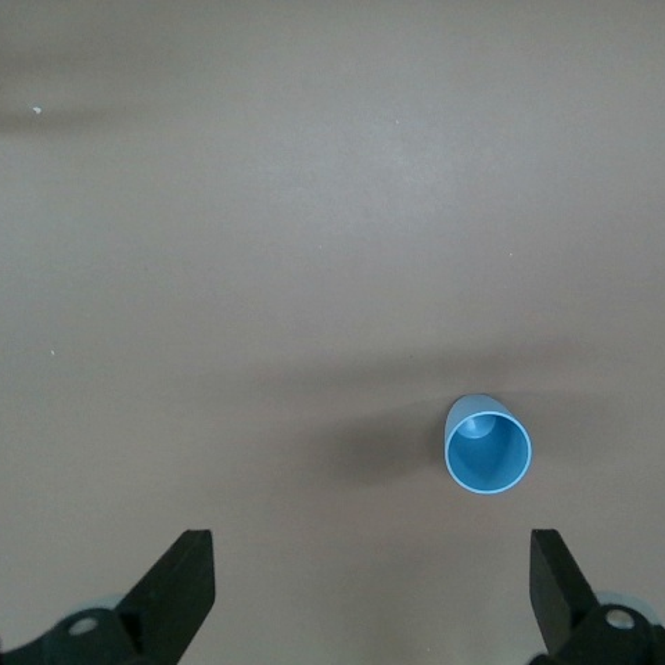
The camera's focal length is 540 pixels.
How much more must the gripper move forward for its fingers to be level with the blue cup?
Answer:
about 392 mm
How far does the blue cup sit to either side of the jaws?
Answer:
right: 93 mm
